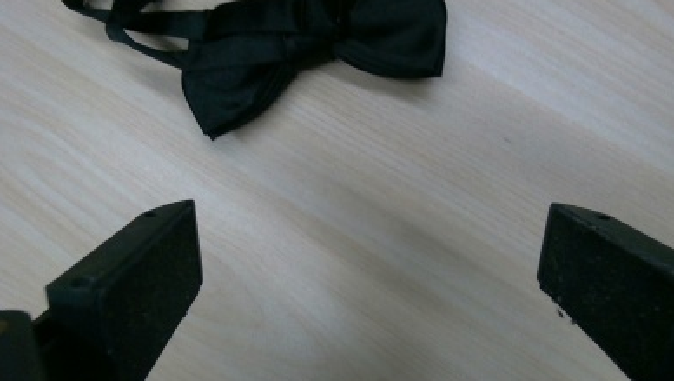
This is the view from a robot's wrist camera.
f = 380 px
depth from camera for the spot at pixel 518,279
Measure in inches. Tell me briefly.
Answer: The estimated depth of the spot at pixel 518,279 from the camera is 5.8 in.
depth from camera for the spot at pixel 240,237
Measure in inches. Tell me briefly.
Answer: The estimated depth of the spot at pixel 240,237 from the camera is 6.2 in.
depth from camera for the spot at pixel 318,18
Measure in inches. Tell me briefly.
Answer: The estimated depth of the spot at pixel 318,18 from the camera is 5.6 in.
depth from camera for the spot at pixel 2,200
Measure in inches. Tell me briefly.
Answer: The estimated depth of the spot at pixel 2,200 from the camera is 6.6 in.
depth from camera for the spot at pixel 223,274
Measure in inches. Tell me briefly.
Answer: The estimated depth of the spot at pixel 223,274 from the camera is 6.2 in.
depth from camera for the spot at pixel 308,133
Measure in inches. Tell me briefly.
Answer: The estimated depth of the spot at pixel 308,133 from the camera is 6.0 in.
